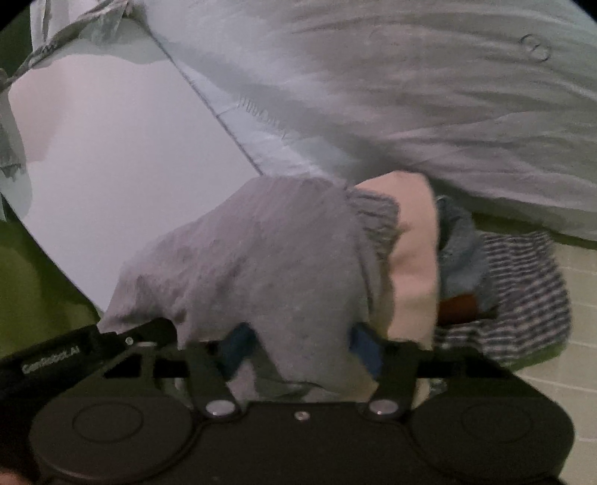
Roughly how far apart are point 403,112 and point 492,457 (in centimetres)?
31.8

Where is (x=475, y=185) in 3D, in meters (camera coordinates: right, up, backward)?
(0.186, 0.082, -0.255)

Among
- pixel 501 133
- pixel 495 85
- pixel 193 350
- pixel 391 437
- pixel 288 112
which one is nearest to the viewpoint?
pixel 391 437

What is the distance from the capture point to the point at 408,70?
0.223 m

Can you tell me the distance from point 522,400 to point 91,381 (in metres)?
0.113

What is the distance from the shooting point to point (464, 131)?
0.752 ft

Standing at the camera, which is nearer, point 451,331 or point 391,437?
point 391,437

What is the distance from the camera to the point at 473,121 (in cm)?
21.4

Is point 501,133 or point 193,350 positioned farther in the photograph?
point 501,133

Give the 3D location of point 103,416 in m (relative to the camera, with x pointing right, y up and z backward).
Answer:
(-0.045, -0.035, -0.042)

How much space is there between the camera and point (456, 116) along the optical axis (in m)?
0.224

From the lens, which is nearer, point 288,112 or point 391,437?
point 391,437

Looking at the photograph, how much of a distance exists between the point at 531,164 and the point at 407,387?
0.875 feet

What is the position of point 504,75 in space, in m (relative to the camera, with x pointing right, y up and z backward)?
(0.176, 0.164, -0.156)

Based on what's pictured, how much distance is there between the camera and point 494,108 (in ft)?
0.613

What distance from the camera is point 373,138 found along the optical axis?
1.042 feet

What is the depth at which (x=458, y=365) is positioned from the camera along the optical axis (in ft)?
0.246

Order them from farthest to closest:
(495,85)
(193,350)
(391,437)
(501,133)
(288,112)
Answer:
(288,112) > (501,133) > (495,85) > (193,350) > (391,437)

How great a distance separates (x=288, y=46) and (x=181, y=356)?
1.239 ft

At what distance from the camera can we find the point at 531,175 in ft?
0.653

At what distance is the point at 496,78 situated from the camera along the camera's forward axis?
6.46 inches

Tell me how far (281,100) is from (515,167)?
32.9 centimetres

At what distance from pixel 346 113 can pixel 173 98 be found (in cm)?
34.9
